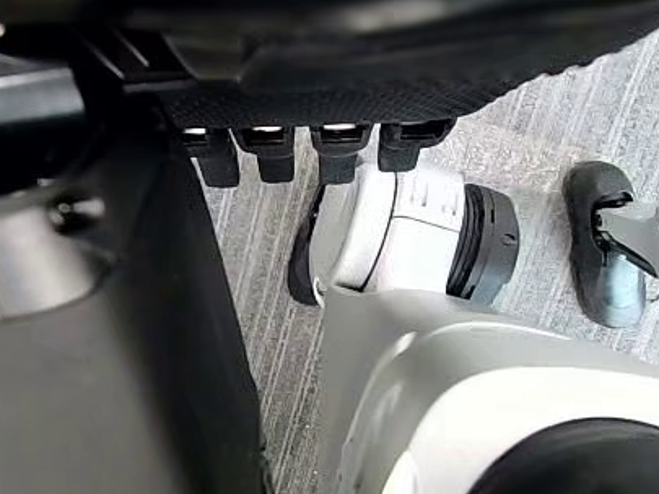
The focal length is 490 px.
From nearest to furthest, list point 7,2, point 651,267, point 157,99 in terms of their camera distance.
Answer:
point 7,2, point 157,99, point 651,267

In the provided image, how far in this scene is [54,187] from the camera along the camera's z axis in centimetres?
4.7

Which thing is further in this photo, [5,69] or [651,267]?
[651,267]

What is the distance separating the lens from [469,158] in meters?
0.613

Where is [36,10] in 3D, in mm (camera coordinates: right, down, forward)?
(-28, -23, 47)

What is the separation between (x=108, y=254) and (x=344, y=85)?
3.7 cm

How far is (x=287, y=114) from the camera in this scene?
0.267ft

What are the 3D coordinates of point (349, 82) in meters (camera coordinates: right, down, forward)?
(0.002, -0.021, 0.064)

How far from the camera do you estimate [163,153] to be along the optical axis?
6.7cm

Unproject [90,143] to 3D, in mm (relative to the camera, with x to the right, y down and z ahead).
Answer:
(-26, -11, 54)

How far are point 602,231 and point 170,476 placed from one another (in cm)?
60.4

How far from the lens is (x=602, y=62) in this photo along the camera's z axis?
23.51 inches

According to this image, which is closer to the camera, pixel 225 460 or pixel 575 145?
pixel 225 460

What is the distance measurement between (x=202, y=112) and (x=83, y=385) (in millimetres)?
46

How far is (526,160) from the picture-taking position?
0.612 metres

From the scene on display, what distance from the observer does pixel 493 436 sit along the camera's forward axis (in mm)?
120

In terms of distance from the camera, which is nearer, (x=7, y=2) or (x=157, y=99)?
(x=7, y=2)

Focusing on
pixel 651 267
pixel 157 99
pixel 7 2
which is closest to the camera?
pixel 7 2

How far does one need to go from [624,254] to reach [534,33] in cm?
56.0

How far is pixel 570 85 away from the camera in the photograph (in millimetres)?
600

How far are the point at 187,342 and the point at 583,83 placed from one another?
2.132ft

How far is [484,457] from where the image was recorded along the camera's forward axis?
117mm

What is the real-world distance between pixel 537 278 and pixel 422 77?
2.039ft
